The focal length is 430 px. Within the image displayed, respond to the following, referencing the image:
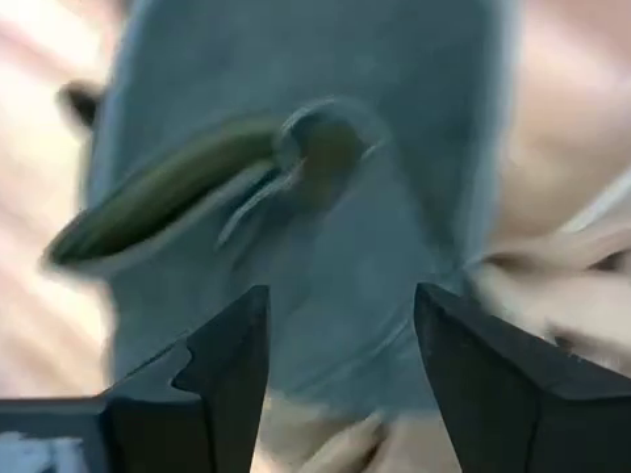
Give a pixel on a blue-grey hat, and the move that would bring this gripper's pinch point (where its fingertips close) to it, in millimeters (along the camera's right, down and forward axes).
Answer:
(326, 250), offset (-3, -11, 120)

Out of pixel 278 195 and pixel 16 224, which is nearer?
pixel 278 195

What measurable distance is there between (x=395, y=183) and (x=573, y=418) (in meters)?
0.170

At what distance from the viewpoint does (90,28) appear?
0.966ft

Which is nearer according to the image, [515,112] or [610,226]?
[610,226]

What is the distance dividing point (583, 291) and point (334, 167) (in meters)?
0.128

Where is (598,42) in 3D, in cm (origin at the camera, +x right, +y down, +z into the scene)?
(12.6, -8.6, 18.9)

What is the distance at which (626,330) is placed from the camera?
179mm

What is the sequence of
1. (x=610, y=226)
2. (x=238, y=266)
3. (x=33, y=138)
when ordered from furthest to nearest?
(x=33, y=138) → (x=238, y=266) → (x=610, y=226)

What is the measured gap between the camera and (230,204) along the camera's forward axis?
8.82 inches

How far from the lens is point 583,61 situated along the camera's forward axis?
193mm

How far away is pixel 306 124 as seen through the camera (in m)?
0.218

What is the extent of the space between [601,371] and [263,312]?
6.1 centimetres

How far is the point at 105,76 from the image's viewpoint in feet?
0.983

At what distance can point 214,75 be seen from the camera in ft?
0.702

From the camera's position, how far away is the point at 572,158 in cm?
20.3

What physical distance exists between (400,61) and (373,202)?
0.235ft

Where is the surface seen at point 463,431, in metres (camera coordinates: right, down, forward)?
(0.030, 0.040, 0.088)

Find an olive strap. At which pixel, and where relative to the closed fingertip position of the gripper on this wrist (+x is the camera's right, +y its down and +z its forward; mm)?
(176, 197), offset (-73, -36, 88)
